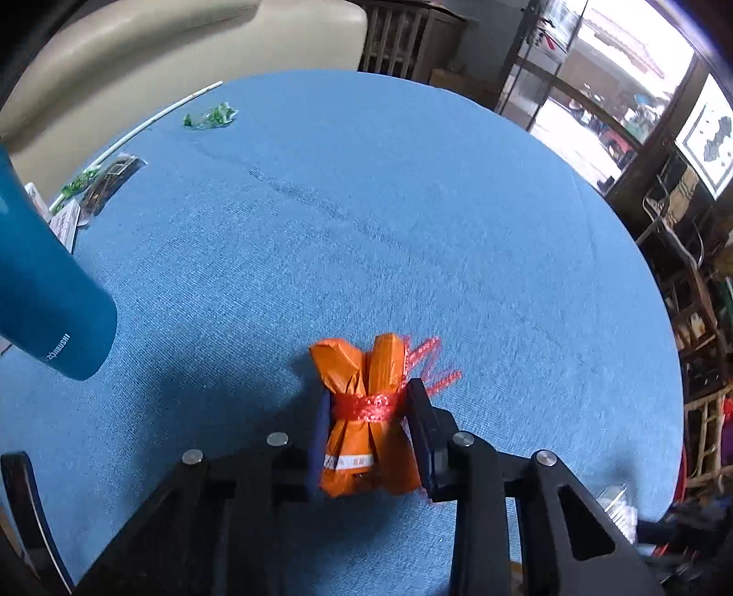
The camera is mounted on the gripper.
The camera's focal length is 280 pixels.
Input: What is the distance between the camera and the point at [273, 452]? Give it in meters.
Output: 0.071 meters
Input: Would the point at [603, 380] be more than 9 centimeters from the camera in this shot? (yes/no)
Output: Yes
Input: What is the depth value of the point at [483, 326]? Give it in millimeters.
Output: 160 millimeters
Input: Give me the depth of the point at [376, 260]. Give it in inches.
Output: 6.6 inches
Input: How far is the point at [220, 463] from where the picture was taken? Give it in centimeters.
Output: 6.8 centimeters
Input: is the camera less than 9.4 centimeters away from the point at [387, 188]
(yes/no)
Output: No
